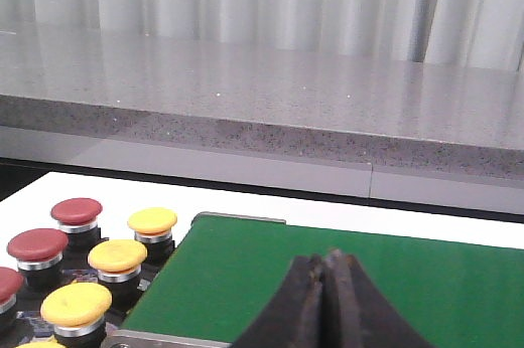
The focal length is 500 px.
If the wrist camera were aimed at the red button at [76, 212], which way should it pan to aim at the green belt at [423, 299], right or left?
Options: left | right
right
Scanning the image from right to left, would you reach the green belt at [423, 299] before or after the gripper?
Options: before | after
before
